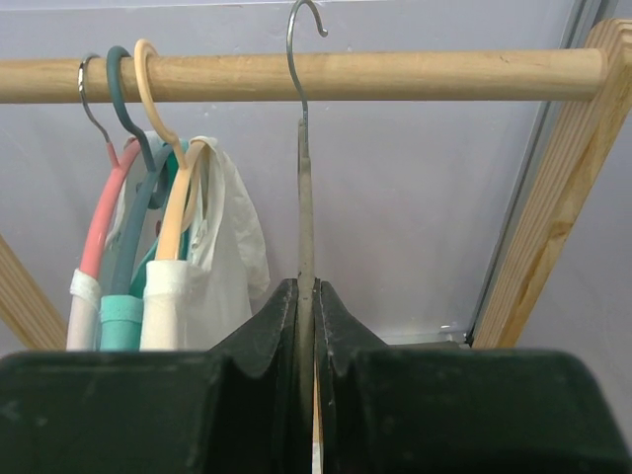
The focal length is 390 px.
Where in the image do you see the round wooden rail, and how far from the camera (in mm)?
(444, 71), 222 mm

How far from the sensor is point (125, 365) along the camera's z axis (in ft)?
0.108

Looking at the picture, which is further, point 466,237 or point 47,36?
point 466,237

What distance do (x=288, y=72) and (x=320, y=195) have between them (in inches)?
13.79

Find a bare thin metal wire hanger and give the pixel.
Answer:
(304, 197)

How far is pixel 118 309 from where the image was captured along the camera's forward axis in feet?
0.675

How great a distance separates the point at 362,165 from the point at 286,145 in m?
0.112

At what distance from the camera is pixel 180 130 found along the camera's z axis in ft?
1.676

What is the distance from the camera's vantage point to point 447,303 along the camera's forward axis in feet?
2.416

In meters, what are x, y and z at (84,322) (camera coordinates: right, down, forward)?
(-0.124, 0.044, 0.210)

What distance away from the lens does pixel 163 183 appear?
302 millimetres

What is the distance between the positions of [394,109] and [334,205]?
0.539ft

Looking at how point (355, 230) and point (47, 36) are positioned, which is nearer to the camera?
point (47, 36)

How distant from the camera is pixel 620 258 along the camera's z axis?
425 mm

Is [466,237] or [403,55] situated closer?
[403,55]

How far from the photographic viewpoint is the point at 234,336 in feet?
0.294

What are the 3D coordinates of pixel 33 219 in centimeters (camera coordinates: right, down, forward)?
(-42.1, -3.3, 58.2)

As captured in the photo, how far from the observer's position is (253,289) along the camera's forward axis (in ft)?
1.916

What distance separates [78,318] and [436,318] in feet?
2.213
